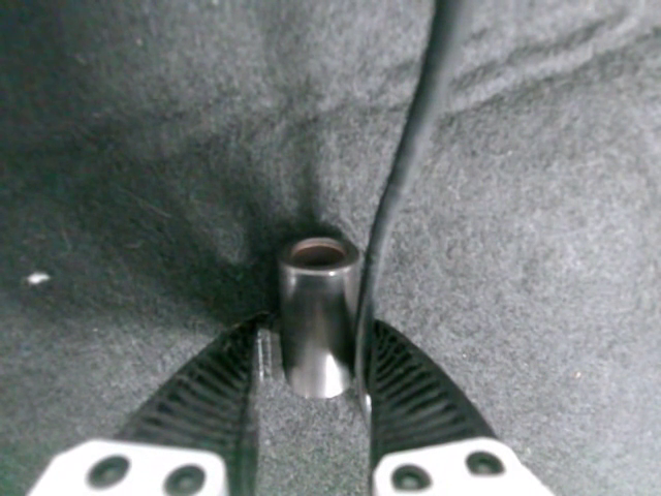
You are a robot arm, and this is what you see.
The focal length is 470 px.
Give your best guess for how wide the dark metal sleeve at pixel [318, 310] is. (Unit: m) Approx. 0.019m.
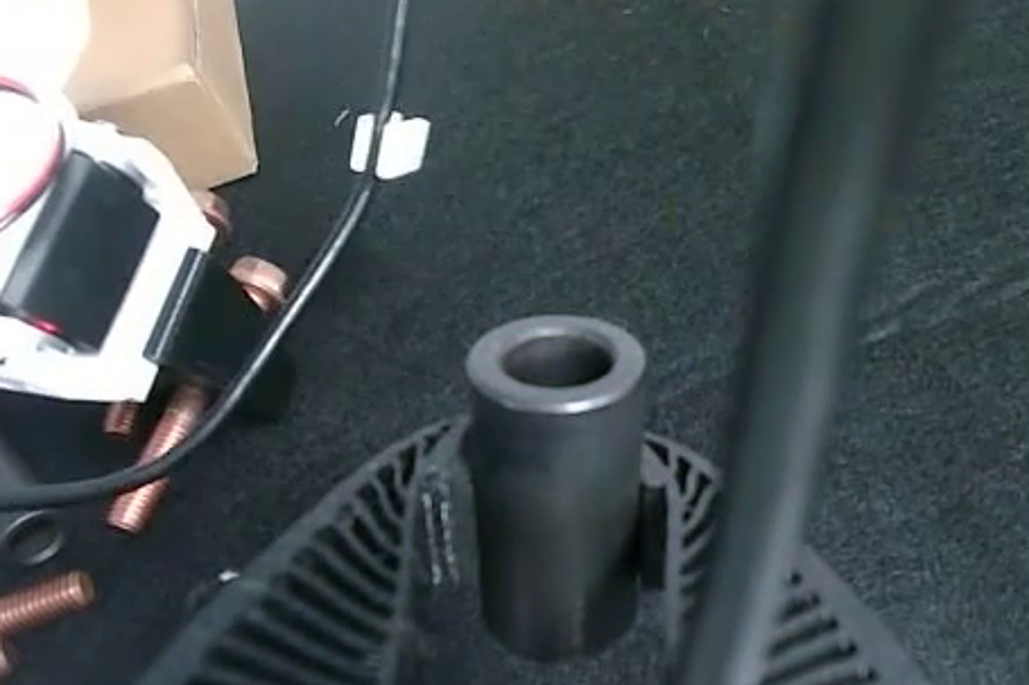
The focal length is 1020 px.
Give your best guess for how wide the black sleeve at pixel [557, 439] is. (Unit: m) Approx. 0.019m.
